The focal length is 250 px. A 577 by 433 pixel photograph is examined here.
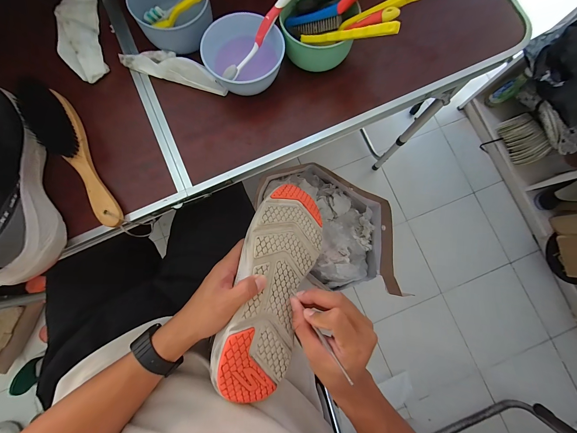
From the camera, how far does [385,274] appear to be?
2.132 ft

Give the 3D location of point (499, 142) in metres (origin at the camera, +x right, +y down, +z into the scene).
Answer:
(0.761, -0.267, 0.898)

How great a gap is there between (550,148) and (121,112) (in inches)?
47.26

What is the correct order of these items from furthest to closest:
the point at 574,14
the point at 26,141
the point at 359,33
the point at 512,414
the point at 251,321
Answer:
the point at 512,414, the point at 574,14, the point at 26,141, the point at 359,33, the point at 251,321

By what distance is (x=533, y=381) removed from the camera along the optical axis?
89.8cm

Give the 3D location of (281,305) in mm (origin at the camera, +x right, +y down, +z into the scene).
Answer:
(-8, 107, 302)

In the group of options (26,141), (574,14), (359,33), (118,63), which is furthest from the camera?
(574,14)

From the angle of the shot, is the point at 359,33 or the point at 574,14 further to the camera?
the point at 574,14

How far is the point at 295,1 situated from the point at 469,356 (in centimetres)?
114.6

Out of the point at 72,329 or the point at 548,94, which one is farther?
the point at 548,94

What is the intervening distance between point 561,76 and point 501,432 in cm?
112.3

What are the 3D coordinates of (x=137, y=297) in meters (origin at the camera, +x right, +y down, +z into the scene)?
(-0.230, 0.123, 0.380)

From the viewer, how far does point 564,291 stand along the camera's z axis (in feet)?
2.849

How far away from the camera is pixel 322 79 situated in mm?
392

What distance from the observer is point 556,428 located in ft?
2.371

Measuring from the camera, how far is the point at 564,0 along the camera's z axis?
126.1 centimetres

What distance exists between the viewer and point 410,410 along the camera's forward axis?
2.802 ft

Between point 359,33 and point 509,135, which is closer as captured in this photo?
point 359,33

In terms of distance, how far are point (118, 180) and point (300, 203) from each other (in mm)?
269

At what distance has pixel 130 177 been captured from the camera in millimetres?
364

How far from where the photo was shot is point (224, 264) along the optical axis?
30.6 centimetres

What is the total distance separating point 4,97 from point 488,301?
1.372m

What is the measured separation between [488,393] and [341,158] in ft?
3.234
